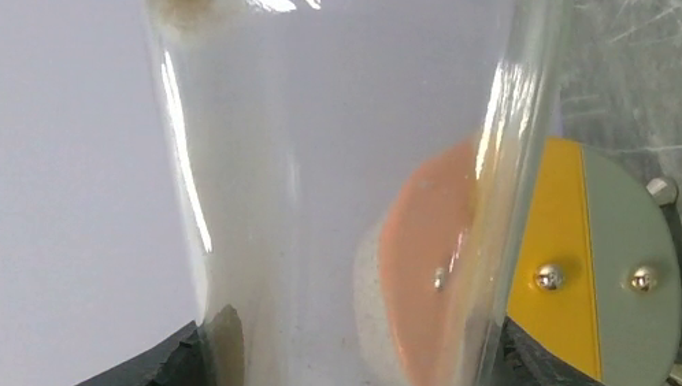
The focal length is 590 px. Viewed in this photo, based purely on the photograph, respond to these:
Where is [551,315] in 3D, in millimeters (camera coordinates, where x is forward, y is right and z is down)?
(411, 152, 88)

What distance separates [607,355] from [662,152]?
0.636ft

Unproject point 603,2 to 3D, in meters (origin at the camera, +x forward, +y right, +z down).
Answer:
(0.600, 0.267, -0.194)

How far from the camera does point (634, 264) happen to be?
43.0 centimetres

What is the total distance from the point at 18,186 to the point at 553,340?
52.3cm

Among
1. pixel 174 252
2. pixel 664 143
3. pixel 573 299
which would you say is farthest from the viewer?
pixel 174 252

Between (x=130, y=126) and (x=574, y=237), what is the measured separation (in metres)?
0.448

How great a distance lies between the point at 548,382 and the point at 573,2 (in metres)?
0.655

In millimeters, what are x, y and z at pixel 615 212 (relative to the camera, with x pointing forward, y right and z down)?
(440, 211, 15)

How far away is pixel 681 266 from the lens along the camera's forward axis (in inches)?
18.12

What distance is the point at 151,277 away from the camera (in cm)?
59.9

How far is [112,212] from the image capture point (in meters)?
0.610

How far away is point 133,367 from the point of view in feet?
0.331

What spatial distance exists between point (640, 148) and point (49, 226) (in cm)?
57.0

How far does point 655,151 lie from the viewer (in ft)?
1.657

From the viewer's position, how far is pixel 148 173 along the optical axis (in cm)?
62.1

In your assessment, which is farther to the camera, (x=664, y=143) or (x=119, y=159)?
(x=119, y=159)

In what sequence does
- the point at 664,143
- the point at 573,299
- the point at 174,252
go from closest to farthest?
the point at 573,299 → the point at 664,143 → the point at 174,252

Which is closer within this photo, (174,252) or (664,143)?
(664,143)

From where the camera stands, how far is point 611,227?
0.436 m

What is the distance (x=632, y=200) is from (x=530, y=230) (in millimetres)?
92

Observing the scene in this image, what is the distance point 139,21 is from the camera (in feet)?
2.127

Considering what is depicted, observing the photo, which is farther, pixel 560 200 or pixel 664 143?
pixel 664 143
